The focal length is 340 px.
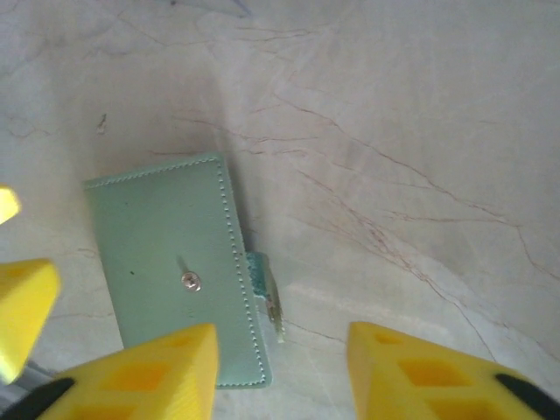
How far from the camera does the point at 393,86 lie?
12.8 centimetres

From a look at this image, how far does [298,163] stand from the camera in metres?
0.145

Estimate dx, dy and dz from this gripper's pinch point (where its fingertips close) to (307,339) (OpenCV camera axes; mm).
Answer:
(13, 24, 65)

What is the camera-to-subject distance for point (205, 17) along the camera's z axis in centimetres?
14.8

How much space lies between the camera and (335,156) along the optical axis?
14.0 cm

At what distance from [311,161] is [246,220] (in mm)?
40

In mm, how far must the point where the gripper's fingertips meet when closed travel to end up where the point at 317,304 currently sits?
63

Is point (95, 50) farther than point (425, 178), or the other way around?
point (95, 50)

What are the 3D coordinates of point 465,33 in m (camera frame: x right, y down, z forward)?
(0.066, -0.061, 0.118)

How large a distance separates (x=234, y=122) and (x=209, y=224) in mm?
46

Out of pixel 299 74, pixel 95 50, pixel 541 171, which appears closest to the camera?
pixel 541 171

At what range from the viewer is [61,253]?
0.202m

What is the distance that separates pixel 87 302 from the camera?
20.2cm

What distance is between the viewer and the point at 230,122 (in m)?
0.152

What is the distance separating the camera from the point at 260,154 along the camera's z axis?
150 mm

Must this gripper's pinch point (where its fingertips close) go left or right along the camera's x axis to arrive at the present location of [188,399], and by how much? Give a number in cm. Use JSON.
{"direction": "left", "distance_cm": 1.9}

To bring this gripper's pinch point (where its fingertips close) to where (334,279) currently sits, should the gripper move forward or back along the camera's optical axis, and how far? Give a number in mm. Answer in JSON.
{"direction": "forward", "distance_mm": 56}

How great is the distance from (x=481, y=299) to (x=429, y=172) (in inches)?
2.08

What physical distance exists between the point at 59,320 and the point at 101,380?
0.184 m

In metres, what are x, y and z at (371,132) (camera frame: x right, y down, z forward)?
(0.037, -0.031, 0.134)

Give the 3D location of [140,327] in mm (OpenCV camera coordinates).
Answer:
(-64, 55, 161)

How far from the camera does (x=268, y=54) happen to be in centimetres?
14.2

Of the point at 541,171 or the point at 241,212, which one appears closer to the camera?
the point at 541,171

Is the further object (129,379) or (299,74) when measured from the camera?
(299,74)

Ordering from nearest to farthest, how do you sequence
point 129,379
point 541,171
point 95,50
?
point 129,379 < point 541,171 < point 95,50

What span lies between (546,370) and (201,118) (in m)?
0.171

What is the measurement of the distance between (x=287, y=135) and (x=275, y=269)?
0.198ft
